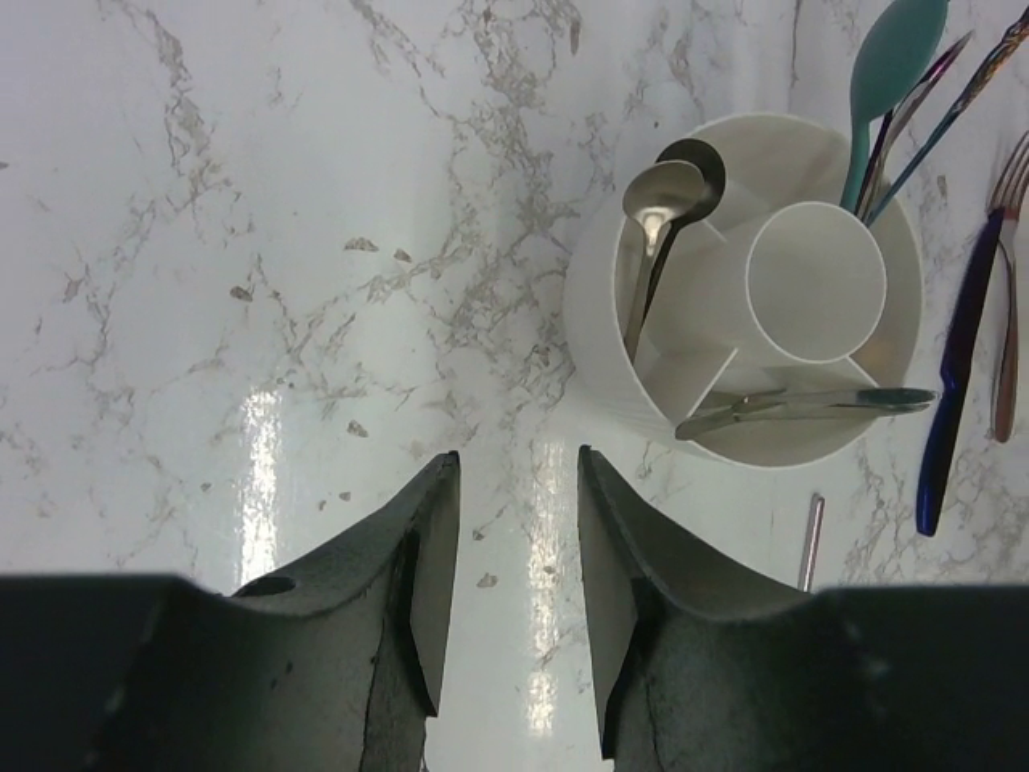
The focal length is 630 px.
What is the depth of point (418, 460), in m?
0.323
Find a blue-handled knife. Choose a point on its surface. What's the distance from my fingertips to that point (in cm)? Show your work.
Where the fingertips would meet: pixel (517, 467), depth ≈ 14.9 cm
Blue-handled knife: pixel (955, 369), depth ≈ 39.3 cm
Ahead = object depth − fingertip depth = 39.3 − 14.9 = 24.4 cm
Right of the fingertips ≈ 27.3 cm
Down from the fingertips ≈ -3.1 cm
Distance = √(ahead² + right² + down²) = √(24.4² + 27.3² + (-3.1)²) = 36.7 cm
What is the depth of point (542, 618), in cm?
33.9
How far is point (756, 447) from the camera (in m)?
0.290
